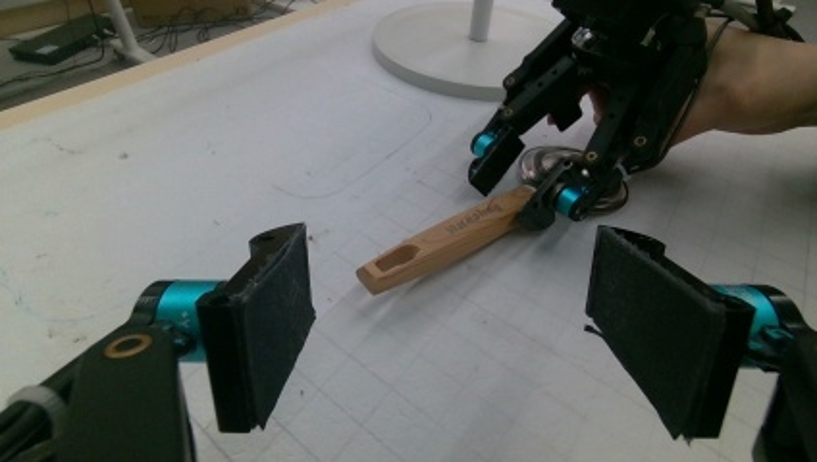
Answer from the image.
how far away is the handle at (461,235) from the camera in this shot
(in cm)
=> 21.2
